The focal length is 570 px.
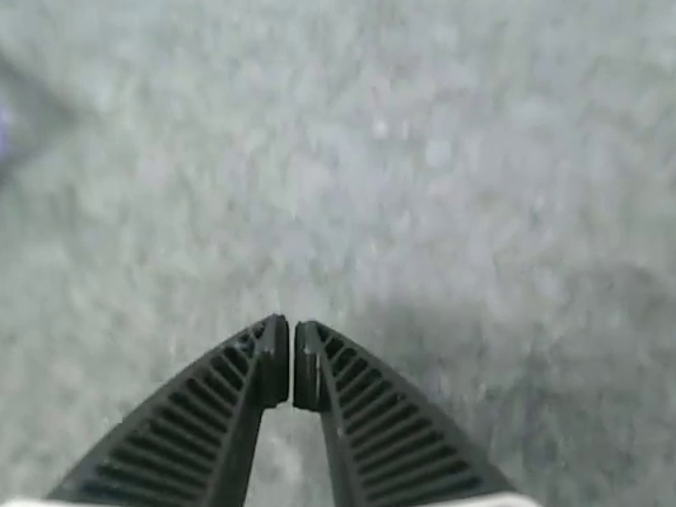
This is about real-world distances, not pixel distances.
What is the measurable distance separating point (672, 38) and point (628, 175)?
71 millimetres

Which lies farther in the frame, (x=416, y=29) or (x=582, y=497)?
(x=416, y=29)

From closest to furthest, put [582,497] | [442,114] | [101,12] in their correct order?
[582,497] < [442,114] < [101,12]

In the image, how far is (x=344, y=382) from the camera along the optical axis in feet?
0.378

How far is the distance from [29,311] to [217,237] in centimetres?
6.1

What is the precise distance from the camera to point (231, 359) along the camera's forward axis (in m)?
0.123

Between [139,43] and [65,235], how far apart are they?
88 millimetres

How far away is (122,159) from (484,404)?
14.6 centimetres

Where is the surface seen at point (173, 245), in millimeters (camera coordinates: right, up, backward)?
(-54, 3, -187)

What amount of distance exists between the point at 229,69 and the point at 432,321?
0.126 m

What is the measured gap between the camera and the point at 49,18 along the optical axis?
238mm

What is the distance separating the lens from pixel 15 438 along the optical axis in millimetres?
163

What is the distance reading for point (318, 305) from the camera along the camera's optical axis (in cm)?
17.6

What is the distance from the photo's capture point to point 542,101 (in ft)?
0.686

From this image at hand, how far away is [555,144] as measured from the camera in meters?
0.200

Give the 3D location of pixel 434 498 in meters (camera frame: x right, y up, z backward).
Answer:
(0.014, -0.035, -0.084)

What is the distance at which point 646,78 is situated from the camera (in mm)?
213

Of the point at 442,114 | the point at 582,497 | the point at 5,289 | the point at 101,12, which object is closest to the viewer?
the point at 582,497

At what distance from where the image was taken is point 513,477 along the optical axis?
154 millimetres

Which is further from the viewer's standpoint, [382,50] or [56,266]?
[382,50]

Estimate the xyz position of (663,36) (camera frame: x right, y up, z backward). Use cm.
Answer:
(12.7, 8.5, -22.2)

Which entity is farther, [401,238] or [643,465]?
[401,238]

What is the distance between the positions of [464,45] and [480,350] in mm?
123
